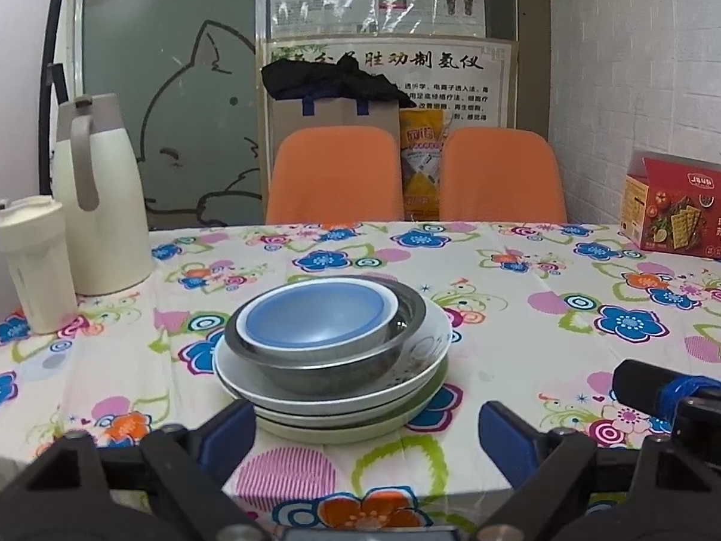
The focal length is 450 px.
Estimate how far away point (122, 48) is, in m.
1.357
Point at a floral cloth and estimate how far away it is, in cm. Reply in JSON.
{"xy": [545, 307], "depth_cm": 45.2}
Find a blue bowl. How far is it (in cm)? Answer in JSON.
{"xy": [317, 320], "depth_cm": 34.8}
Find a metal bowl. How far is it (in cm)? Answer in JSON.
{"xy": [333, 377], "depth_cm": 25.7}
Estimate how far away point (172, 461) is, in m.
0.078
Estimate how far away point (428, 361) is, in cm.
29.6
